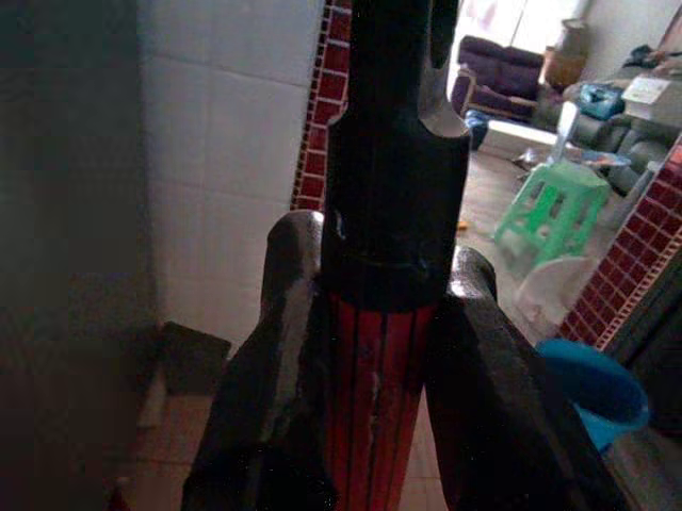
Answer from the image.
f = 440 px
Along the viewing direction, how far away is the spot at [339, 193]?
approx. 6.6 cm
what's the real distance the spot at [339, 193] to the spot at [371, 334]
approx. 2.5 cm
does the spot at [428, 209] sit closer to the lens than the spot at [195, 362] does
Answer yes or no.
yes
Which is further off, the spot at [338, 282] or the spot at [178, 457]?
the spot at [178, 457]
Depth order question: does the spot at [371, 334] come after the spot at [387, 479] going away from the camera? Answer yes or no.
no
